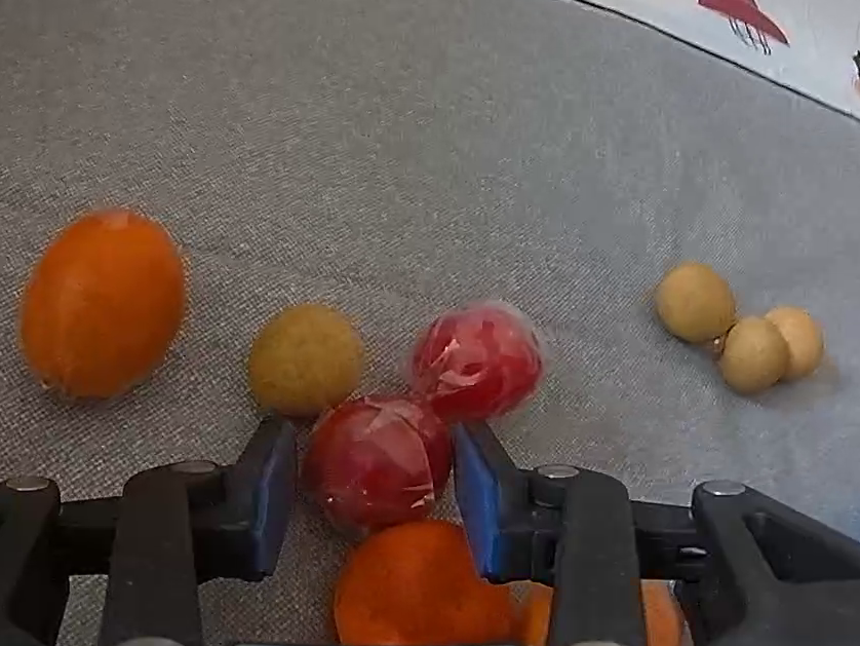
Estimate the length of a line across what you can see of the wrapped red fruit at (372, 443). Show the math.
Real size ≈ 2.7 cm
Endpoints: (361, 397), (393, 524)
Apparent size = √((393 − 361)² + (524 − 397)²) = 131 px
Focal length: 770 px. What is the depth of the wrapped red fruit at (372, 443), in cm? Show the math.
Depth = focal length × real size / apparent size = 770 × 2.7 / 131 = 15.9 cm
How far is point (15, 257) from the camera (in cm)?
17.8
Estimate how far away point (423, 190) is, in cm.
25.0
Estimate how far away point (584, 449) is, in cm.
21.0
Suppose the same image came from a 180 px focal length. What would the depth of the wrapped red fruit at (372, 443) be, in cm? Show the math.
Depth = focal length × real size / apparent size = 180 × 2.7 / 131 = 3.7 cm
